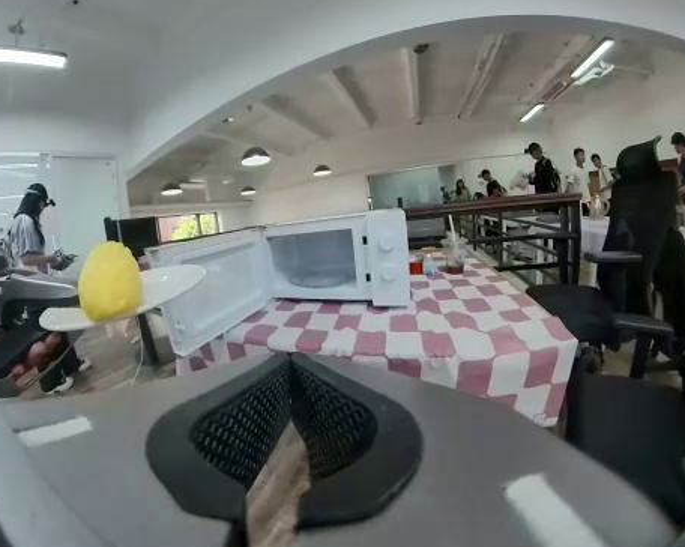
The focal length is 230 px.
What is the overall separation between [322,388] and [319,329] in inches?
18.69

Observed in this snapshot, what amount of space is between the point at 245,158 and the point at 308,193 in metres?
2.574

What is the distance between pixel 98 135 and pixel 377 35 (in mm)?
3601

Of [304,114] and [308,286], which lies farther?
[304,114]

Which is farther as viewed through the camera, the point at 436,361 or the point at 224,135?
the point at 224,135

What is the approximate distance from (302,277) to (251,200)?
5.217 metres

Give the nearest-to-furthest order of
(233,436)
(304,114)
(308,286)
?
1. (233,436)
2. (308,286)
3. (304,114)

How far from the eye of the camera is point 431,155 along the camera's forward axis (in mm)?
5060

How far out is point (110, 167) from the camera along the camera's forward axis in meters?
1.888

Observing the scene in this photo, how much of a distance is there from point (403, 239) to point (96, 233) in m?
3.606

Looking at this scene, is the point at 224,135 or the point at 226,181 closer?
the point at 224,135

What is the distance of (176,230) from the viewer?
13.848 feet

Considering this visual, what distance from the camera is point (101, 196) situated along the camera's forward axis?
1860 millimetres

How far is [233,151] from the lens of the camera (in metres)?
4.485

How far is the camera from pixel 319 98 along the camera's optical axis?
12.600ft

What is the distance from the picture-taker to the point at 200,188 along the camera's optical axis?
14.969 feet

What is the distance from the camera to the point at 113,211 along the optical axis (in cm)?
205.5

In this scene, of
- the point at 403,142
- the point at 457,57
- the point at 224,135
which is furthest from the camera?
the point at 403,142

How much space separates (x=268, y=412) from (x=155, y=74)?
3.688 metres

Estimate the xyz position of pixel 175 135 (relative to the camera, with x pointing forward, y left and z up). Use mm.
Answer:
(1726, 1762, 1460)

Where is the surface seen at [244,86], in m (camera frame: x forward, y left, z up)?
(1.372, 0.756, 1.547)

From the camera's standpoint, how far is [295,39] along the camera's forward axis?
45.66 inches

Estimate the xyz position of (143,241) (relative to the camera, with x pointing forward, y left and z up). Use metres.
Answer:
(1.467, 1.685, 0.226)
